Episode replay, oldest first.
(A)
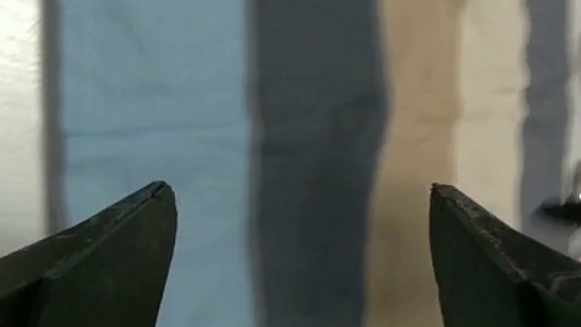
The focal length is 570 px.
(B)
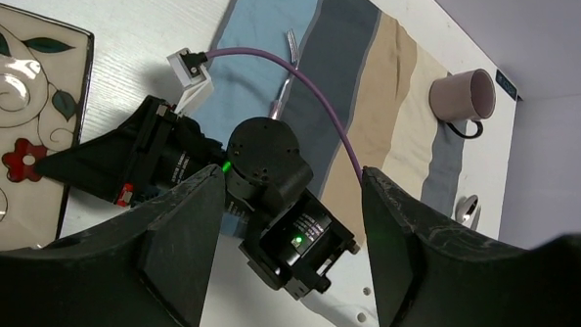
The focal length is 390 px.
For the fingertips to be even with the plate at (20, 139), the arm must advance 123 mm.
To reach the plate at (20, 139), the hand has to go left.
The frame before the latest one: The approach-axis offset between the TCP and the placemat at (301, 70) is 186 mm.
